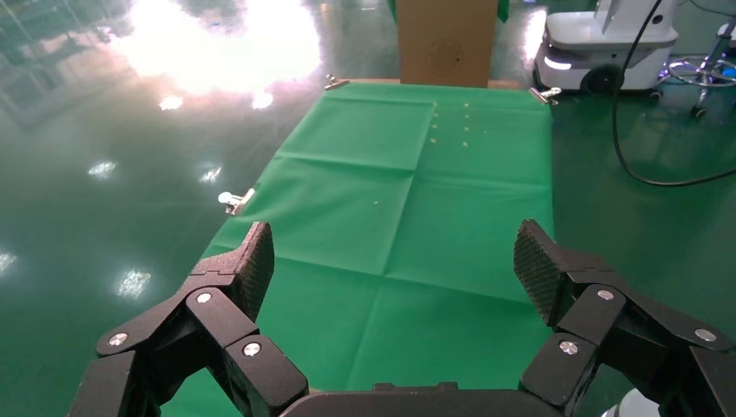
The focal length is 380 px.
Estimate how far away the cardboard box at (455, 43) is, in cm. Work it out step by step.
Actual size ~ 38.4 cm
Edge pixels: (399, 43), (492, 43)
Apparent size = 492 - 399 = 93 px
Depth = focal length * actual size / apparent size = 380 * 38.4 / 93 = 156.9 cm
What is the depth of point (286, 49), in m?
2.59
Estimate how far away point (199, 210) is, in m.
1.54
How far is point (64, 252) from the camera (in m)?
1.40
